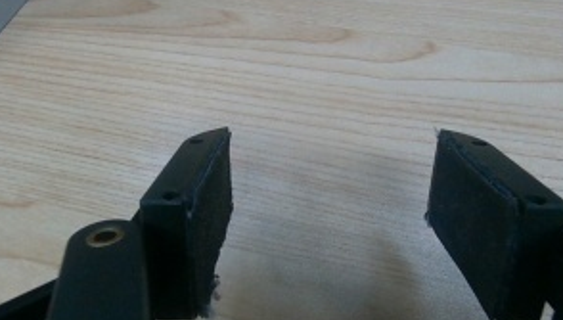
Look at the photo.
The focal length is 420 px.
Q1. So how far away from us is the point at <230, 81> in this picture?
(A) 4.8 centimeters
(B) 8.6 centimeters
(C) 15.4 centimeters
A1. (C) 15.4 centimeters

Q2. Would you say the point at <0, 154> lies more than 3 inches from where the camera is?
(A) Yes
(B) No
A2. (A) Yes

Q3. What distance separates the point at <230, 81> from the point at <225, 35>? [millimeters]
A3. 24 millimeters

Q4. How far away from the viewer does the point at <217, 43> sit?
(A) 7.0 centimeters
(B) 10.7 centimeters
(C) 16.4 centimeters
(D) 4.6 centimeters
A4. (C) 16.4 centimeters

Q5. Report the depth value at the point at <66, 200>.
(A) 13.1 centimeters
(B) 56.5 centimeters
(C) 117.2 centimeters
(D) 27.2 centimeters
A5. (A) 13.1 centimeters

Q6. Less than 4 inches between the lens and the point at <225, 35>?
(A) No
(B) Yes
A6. (A) No

